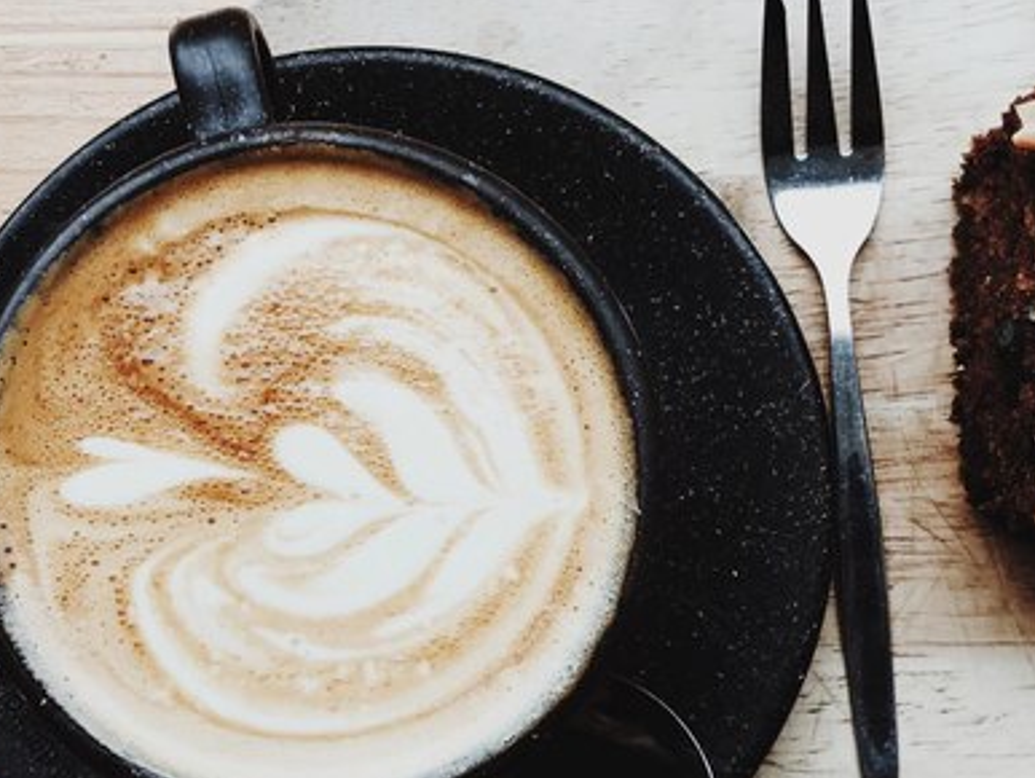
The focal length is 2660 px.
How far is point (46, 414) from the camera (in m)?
0.40
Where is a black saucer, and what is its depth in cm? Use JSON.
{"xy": [663, 637], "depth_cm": 43.1}
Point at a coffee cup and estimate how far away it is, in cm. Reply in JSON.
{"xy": [293, 462], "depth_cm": 39.6}
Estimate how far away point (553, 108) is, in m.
0.43
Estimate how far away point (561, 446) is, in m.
0.40
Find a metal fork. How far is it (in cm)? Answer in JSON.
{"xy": [835, 237], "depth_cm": 46.2}
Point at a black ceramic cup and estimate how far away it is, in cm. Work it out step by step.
Pixel: (250, 138)
Edge pixels: (97, 757), (363, 130)
Apparent span = √((363 − 97)² + (757 − 130)²) = 681 px
Physical span ≈ 10.4 cm
Depth = focal length × physical span / apparent span = 2660 × 10.4 / 681 = 40.6 cm
